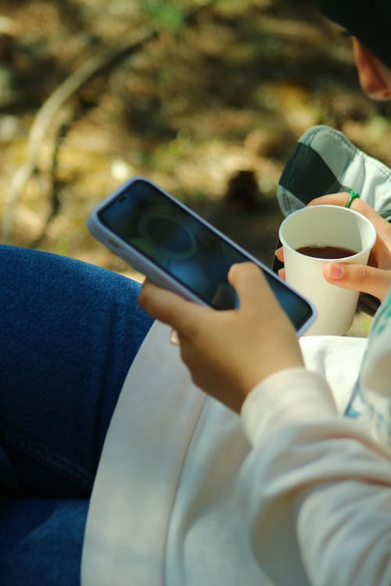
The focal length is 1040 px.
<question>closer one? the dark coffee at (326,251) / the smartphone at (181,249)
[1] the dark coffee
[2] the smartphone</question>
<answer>2</answer>
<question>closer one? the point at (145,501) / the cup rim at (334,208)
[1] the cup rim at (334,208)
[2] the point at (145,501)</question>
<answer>2</answer>
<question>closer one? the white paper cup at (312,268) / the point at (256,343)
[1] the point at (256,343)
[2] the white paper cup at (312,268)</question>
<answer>1</answer>
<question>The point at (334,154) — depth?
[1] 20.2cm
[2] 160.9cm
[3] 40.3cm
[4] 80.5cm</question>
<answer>4</answer>
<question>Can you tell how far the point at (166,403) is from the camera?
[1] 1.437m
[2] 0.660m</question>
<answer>2</answer>
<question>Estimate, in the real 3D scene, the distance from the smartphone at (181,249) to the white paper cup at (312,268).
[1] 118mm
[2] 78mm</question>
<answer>1</answer>
